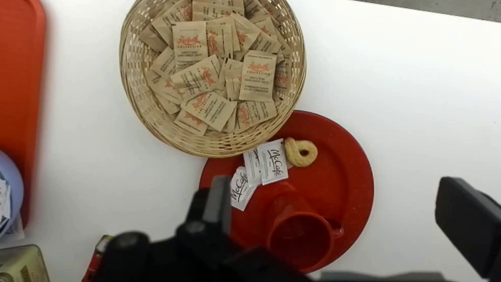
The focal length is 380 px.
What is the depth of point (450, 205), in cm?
15.1
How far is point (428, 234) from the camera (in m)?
0.591
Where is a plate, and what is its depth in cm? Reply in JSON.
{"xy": [334, 182], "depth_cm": 54.2}
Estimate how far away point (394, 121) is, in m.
0.538
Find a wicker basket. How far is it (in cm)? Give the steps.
Position in the image: (213, 145)
Opposite edges: (120, 61), (305, 61)
Apparent span = 305 - 120 = 185 px
Physical span ≈ 20.4 cm
Depth = focal length · physical span / apparent span = 380 · 20.4 / 185 = 41.9 cm
